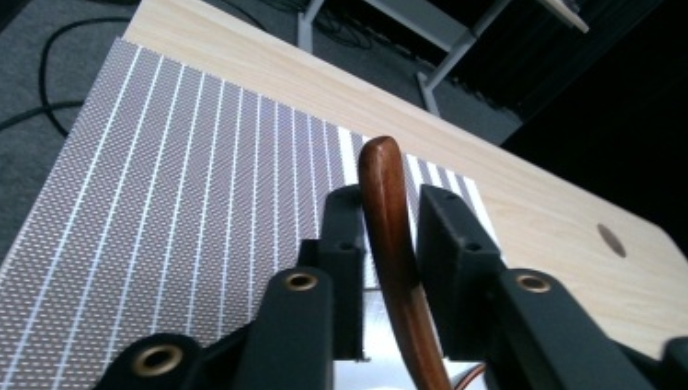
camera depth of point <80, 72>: 1050 mm
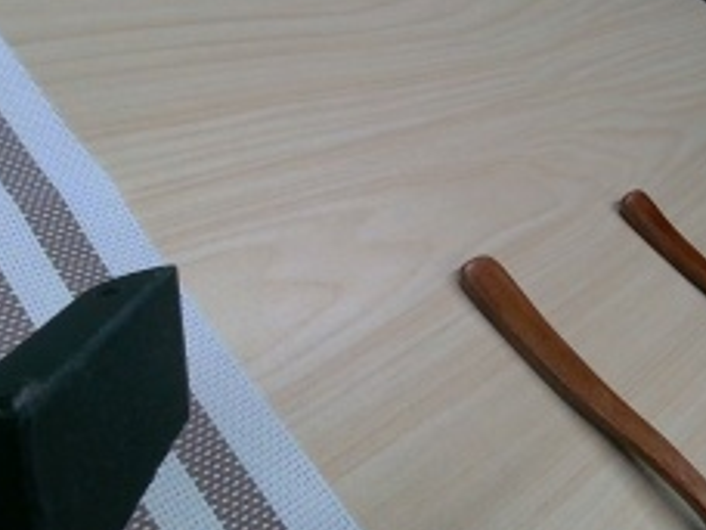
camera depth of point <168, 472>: 157 mm
